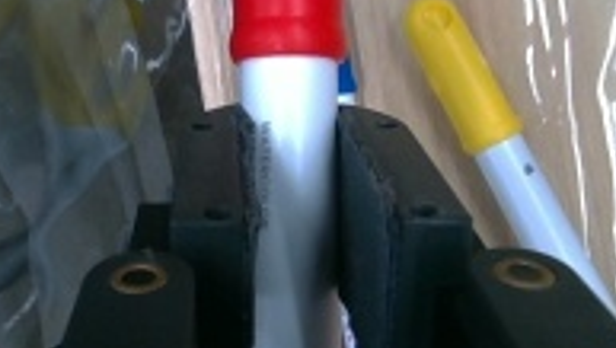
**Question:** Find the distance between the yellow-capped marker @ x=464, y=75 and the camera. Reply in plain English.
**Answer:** The depth is 19.8 cm.

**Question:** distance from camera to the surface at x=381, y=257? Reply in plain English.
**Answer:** It's roughly 8.3 cm from the lens.

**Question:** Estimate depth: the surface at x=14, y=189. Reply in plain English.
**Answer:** Looks like 24.1 cm.

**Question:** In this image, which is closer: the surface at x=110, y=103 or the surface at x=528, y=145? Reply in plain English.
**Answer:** Should be the surface at x=528, y=145.

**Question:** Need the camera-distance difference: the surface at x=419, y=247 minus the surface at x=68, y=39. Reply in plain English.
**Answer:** My estimate is -16.2 cm.

